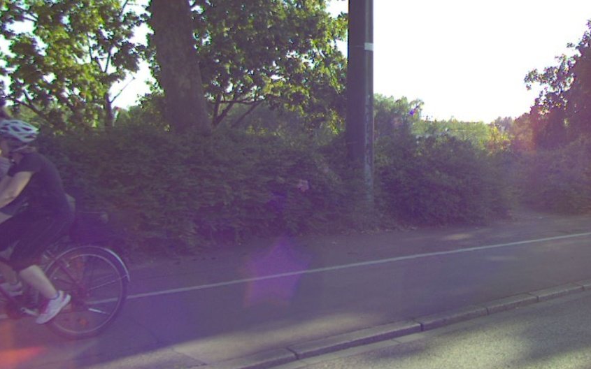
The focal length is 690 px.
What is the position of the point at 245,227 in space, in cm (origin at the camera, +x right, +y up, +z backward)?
(-67, -55, -958)

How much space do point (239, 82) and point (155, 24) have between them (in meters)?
5.95

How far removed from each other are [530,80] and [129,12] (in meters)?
19.4

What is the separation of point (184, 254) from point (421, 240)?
3.40 metres

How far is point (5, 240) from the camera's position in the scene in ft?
16.9

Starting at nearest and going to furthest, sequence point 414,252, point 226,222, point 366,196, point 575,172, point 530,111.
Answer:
point 414,252 < point 226,222 < point 366,196 < point 575,172 < point 530,111

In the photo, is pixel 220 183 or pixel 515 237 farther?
pixel 515 237

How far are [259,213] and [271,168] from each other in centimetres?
75

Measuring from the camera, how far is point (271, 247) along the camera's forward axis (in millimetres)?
8911

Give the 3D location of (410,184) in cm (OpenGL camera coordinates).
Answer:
(202, 1, -1205)

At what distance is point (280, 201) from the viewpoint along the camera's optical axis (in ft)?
31.7

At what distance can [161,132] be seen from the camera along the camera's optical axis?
929 cm

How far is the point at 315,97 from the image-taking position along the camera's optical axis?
1530 cm

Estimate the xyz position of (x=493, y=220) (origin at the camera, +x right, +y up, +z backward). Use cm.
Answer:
(354, -62, -1221)

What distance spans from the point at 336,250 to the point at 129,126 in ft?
9.96

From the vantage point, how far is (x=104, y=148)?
28.5ft

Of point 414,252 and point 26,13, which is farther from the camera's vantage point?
point 26,13

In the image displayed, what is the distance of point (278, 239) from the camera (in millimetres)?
9464

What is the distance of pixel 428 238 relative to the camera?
10.0m

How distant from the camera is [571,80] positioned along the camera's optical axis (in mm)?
25500

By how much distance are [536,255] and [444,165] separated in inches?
154

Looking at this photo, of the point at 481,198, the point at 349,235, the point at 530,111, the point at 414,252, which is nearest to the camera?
the point at 414,252
